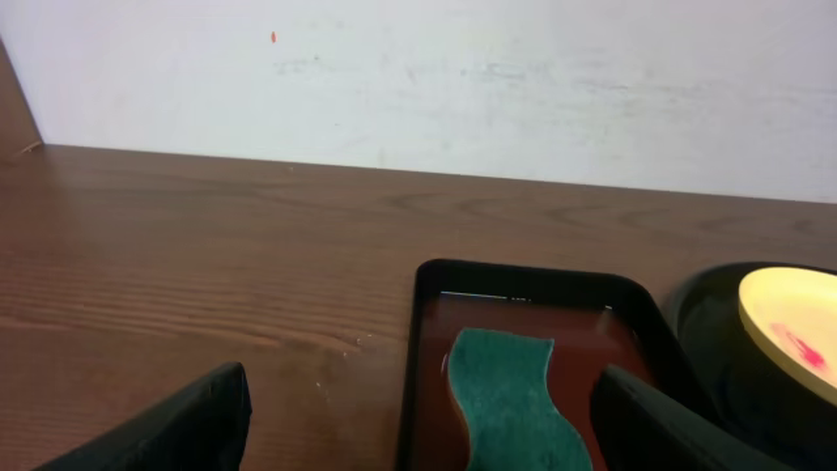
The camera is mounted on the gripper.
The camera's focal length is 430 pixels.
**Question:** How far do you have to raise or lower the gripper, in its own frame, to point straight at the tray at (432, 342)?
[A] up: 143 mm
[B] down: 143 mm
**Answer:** B

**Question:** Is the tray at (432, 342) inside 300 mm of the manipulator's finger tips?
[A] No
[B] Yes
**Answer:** B

